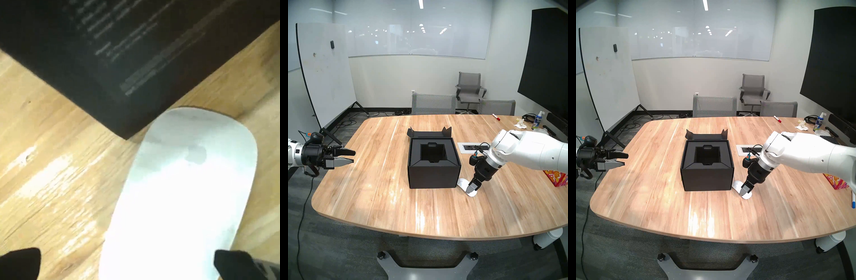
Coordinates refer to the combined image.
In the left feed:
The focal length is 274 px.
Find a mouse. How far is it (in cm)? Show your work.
Position in the image: (178, 218)
Edges: (120, 193), (234, 237)
Apparent span = √((234 - 120)² + (237 - 193)²) = 122 px
Physical span ≈ 5.8 cm
Depth = focal length · physical span / apparent span = 274 · 5.8 / 122 = 13.0 cm
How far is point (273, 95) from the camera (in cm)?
13.7
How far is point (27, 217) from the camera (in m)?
0.17
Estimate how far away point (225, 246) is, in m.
0.12
